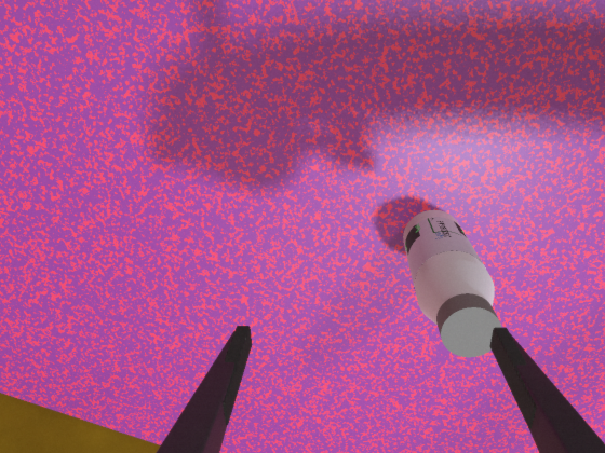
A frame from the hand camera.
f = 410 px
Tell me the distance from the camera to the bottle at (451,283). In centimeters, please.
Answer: About 21.8 centimetres.
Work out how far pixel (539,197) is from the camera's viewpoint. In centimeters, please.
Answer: Estimated at 29.0 centimetres.
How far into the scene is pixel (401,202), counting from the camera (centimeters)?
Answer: The camera is 30.6 centimetres from pixel (401,202).
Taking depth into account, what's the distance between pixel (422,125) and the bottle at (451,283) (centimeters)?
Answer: approx 12.1 centimetres
